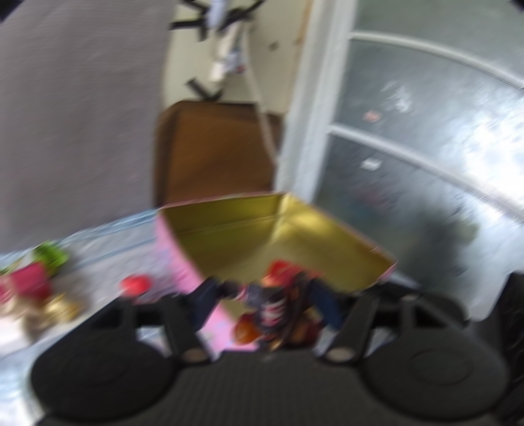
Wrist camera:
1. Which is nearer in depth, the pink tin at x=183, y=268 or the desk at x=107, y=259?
The pink tin.
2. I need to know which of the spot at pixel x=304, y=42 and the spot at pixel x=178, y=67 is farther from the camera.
The spot at pixel x=304, y=42.
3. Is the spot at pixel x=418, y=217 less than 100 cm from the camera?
Yes.
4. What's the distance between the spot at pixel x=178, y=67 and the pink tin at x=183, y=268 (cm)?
37.7 cm.
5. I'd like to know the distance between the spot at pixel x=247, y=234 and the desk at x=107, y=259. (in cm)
27.7 cm.
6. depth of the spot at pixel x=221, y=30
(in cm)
37.4 cm.
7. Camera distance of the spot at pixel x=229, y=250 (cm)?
43.8 cm.
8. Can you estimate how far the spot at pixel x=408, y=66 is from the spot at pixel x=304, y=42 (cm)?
30.1 cm.
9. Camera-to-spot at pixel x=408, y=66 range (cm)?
39.9 cm.
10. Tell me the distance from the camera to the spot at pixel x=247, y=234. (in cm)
49.9 cm.
